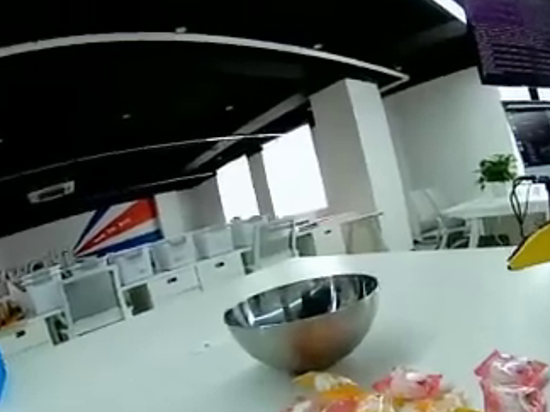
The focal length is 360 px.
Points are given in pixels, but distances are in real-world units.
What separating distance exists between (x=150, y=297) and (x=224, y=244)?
773 mm

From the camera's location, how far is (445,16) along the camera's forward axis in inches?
127.10

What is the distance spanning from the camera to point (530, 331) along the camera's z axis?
0.329m

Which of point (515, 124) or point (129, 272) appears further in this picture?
point (129, 272)

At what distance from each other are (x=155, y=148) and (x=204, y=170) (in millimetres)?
1157

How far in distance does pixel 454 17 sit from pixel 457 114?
1625mm

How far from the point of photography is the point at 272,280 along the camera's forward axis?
3.661ft

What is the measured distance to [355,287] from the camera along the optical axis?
470 mm

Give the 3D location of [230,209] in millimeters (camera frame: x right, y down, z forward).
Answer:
(-764, 46, 6080)

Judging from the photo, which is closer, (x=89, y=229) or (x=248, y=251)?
(x=248, y=251)

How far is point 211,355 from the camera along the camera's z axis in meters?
0.558

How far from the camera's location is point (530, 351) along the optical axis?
28.6 centimetres

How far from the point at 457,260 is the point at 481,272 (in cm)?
15.5

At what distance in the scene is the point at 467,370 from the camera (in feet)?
0.986

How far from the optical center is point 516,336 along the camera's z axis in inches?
13.02

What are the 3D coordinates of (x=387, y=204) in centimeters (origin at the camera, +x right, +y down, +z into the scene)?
(142.6, -4.6, 441.0)

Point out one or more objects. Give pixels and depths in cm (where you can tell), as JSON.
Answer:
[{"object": "steel bowl", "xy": [303, 319]}, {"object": "white table", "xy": [477, 321], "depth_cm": 41.0}]

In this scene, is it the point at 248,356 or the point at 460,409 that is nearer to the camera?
the point at 460,409
